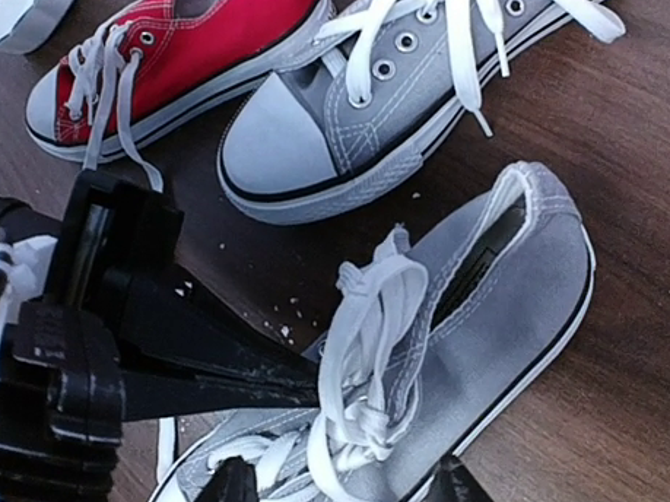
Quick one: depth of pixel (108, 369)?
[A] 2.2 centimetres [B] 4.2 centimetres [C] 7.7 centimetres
C

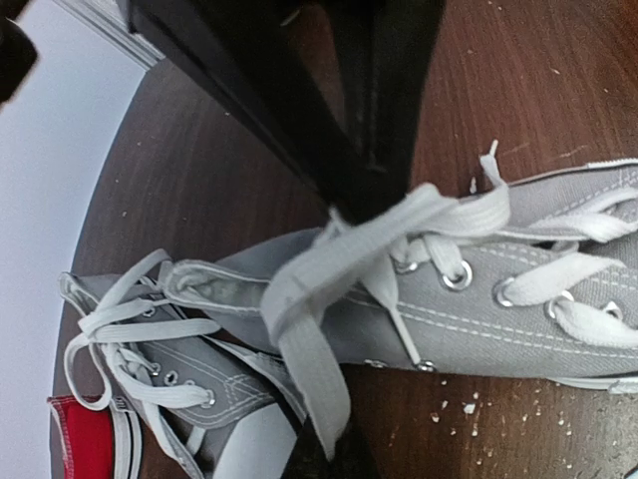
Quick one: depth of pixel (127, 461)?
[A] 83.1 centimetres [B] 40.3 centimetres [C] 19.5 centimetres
C

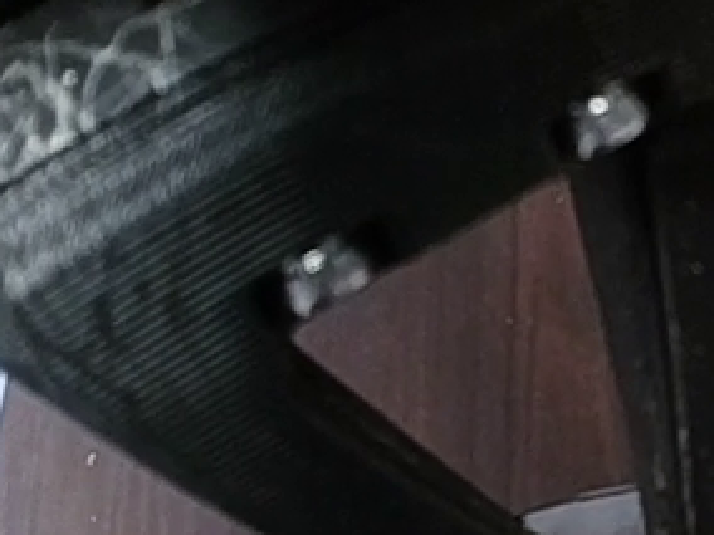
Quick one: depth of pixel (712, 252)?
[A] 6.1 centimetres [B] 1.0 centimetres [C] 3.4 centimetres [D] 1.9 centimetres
A

